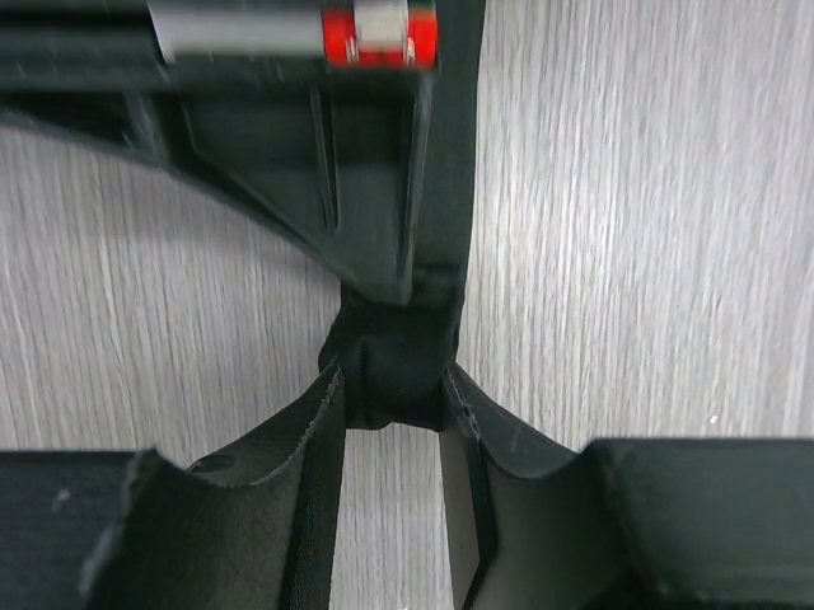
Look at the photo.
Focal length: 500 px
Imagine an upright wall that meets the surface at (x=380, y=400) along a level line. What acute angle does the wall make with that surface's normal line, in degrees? Approximately 3 deg
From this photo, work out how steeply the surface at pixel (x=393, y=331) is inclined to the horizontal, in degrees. Approximately 63 deg
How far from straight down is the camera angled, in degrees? Approximately 10 deg
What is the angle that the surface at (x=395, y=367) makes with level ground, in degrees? Approximately 27 deg
